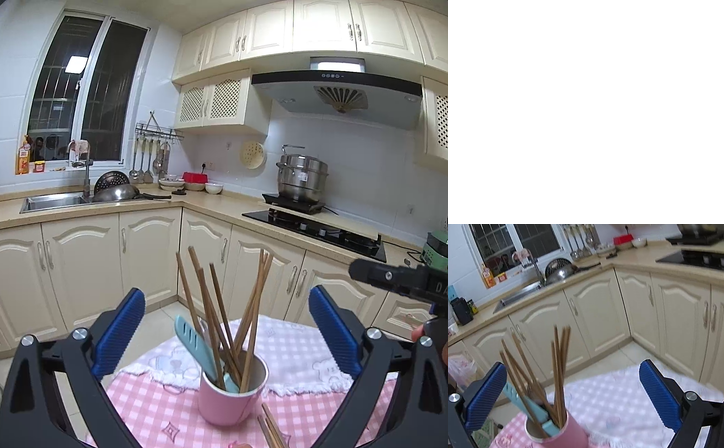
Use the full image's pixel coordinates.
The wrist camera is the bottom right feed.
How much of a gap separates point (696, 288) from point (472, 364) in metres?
1.441

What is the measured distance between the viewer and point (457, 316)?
1117 mm

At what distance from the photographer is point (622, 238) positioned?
1475 mm

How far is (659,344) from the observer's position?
1.145 metres

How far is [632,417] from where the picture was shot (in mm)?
304

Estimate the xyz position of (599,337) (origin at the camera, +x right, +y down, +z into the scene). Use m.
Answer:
(0.117, 0.010, 1.416)

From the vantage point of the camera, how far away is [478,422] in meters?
0.066

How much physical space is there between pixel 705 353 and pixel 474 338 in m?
1.482

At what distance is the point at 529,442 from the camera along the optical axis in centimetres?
31.4

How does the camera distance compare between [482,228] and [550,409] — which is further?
[482,228]

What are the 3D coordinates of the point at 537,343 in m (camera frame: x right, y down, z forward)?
(-0.362, 0.059, 1.223)

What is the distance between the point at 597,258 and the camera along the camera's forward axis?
1580 millimetres

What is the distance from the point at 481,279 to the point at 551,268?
2.419ft

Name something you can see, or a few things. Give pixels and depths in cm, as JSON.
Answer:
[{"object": "plastic bag", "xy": [460, 367], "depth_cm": 95.9}]

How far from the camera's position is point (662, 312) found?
3.083ft

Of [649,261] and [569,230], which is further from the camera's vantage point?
[569,230]

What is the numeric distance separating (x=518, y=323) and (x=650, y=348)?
40.95 inches

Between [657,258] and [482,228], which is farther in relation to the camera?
[482,228]
